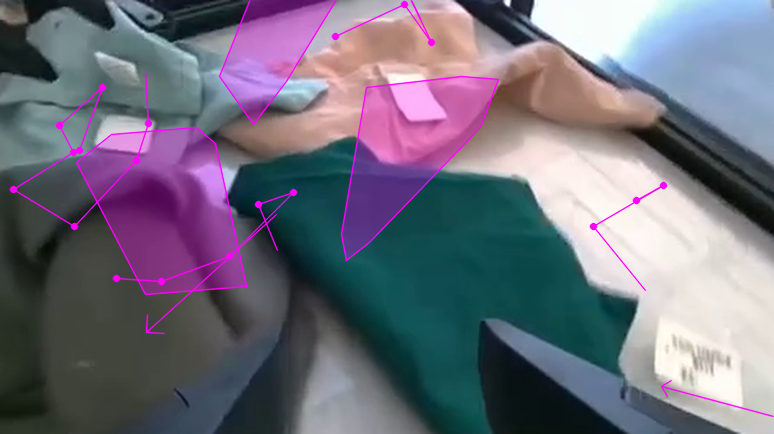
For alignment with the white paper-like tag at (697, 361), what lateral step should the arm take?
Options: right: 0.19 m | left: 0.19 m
right: 0.19 m
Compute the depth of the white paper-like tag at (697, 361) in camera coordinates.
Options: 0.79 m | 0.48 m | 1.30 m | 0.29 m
0.29 m
